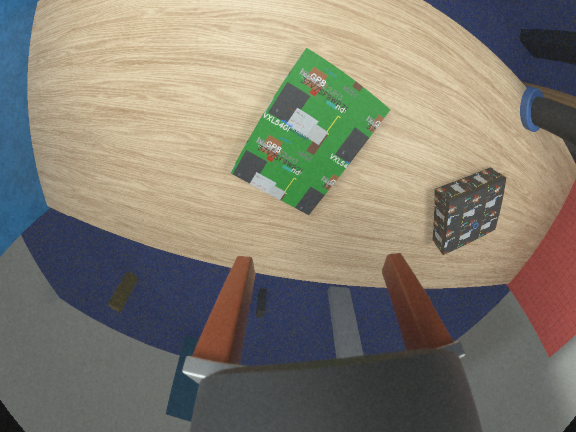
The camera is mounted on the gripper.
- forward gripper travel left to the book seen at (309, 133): 20.1 cm.
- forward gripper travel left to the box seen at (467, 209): 18.0 cm.
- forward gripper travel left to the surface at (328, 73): 20.0 cm.
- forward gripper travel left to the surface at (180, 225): 21.4 cm.
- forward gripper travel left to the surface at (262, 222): 21.8 cm.
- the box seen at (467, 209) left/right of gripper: Right.
